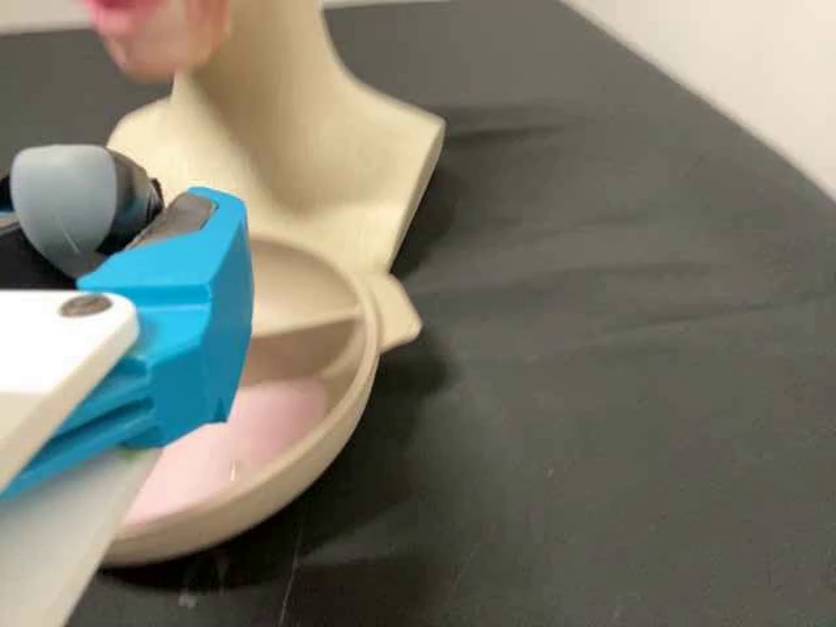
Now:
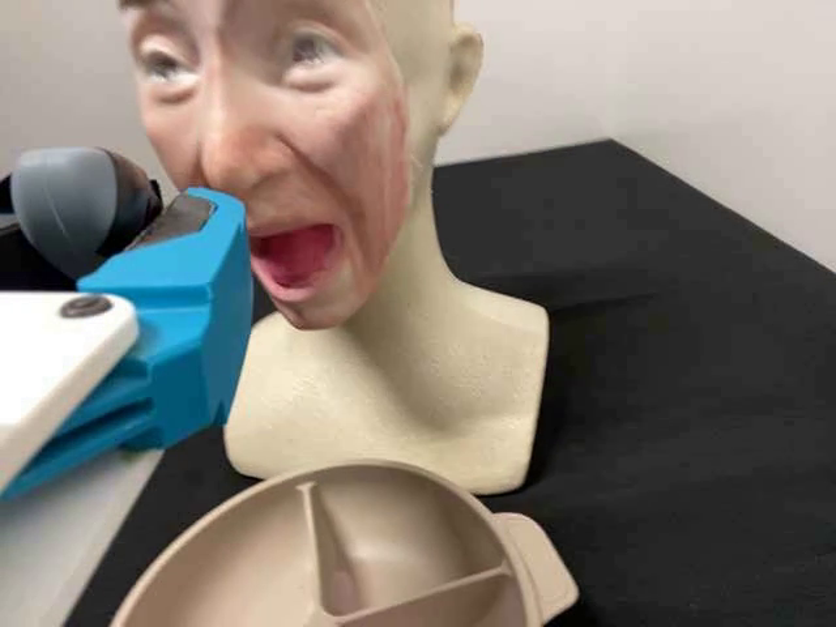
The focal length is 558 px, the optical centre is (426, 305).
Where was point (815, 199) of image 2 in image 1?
[726, 36]
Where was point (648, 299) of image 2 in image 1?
[551, 131]
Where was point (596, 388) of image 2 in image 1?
[481, 203]
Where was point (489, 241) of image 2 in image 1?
[408, 75]
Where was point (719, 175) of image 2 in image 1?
[646, 20]
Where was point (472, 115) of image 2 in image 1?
out of view
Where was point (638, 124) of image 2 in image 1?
out of view
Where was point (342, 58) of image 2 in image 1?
out of view
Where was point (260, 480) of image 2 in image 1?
hidden
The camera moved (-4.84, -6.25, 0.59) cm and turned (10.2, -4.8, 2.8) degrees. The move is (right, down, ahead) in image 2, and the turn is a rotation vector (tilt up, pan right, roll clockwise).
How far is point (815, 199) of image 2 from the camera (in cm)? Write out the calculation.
Same point in image 1: (726, 36)
Lens distortion: too large to triangulate
Depth by eye ≈ 48.6 cm
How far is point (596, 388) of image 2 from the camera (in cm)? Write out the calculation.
Same point in image 1: (481, 203)
Lens distortion: small
Corrected for the turn = (481, 203) rotated by (-10.2, 4.8, -2.8) degrees = (525, 299)
Disparity in y = 299 − 388 = -89 px
Pixels from centre = 299 − 305 = -6 px
Depth = (focal length × move down − pixels from centre × move ahead) ÷ disparity = (558 × (-6.25) − (-6) × 0.59) ÷ (-89) = (-3487.5 − (-3.54)) ÷ (-89) = -3483.96 ÷ (-89) = 39.1 cm
